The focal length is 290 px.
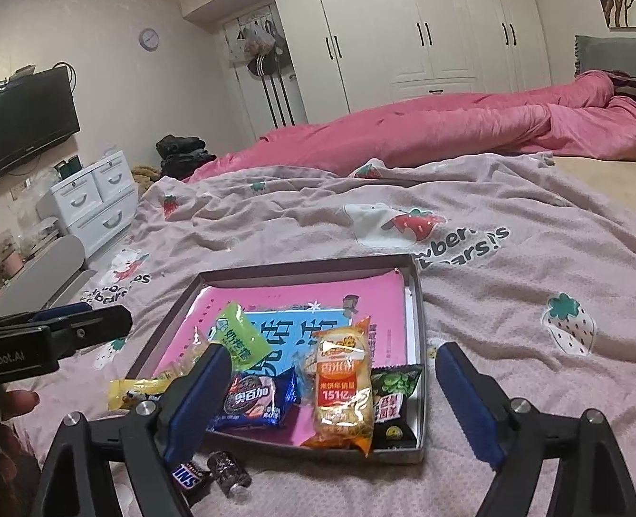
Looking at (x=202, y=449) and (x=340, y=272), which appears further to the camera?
(x=340, y=272)

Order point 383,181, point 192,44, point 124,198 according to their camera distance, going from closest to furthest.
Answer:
point 383,181
point 124,198
point 192,44

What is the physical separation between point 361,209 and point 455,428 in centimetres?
33.3

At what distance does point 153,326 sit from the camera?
0.364 meters

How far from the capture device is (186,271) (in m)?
0.467

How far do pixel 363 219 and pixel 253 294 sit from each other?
0.192 m

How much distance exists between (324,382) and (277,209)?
0.432m

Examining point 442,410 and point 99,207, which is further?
point 99,207

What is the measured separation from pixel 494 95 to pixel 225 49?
3.021 meters

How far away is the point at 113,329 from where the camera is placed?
0.433ft

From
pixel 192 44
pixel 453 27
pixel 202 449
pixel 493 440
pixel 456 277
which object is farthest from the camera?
pixel 192 44

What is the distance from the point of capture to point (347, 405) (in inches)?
6.56

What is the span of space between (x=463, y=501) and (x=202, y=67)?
345.6cm

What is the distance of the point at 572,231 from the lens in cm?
27.0

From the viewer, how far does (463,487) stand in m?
0.124

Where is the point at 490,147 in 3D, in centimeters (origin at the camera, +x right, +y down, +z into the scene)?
(46.0, -30.4, 64.6)

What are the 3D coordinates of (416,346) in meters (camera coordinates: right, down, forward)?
(0.086, 0.077, 0.239)

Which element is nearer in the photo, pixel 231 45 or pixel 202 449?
pixel 202 449

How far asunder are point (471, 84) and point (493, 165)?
222.1 cm

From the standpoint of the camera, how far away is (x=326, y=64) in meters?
2.153

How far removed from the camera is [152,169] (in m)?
1.629

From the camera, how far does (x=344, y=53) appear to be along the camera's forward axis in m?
2.063

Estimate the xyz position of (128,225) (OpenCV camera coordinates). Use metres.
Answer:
(-1.074, -0.193, 1.389)
